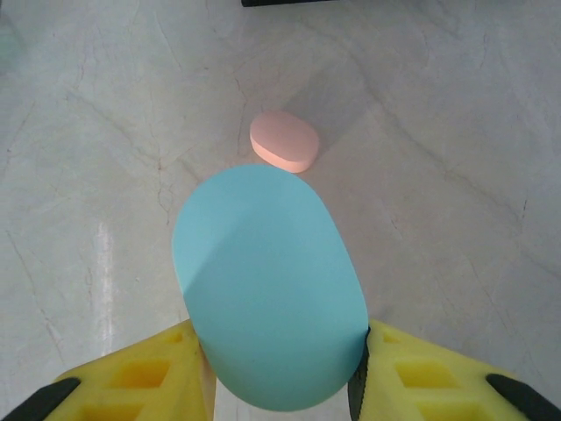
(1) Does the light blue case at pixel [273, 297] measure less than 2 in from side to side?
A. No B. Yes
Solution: B. Yes
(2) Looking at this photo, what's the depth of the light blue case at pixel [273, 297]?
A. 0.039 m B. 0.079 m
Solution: B. 0.079 m
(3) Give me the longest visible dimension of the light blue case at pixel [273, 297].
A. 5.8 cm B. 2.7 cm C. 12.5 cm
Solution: A. 5.8 cm
